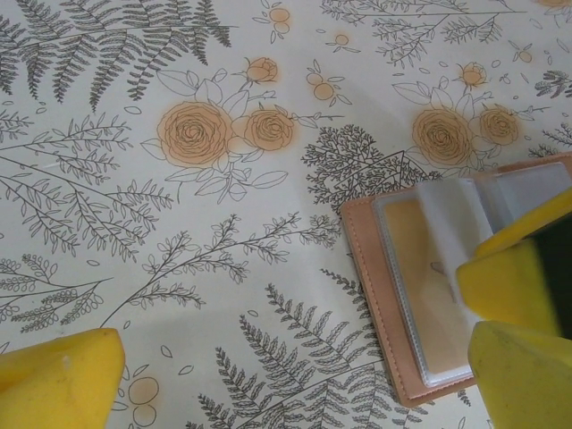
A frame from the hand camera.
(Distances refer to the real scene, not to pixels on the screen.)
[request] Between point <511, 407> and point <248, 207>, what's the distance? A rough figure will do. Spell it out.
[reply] fourteen centimetres
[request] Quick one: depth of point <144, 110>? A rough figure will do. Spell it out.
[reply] nineteen centimetres
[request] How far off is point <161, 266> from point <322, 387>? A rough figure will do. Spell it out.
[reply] ten centimetres
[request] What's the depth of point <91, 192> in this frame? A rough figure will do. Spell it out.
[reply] seventeen centimetres
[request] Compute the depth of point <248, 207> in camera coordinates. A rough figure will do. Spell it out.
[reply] eighteen centimetres
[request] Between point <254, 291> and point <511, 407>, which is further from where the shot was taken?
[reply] point <254, 291>
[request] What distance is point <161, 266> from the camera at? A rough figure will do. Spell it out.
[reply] seventeen centimetres
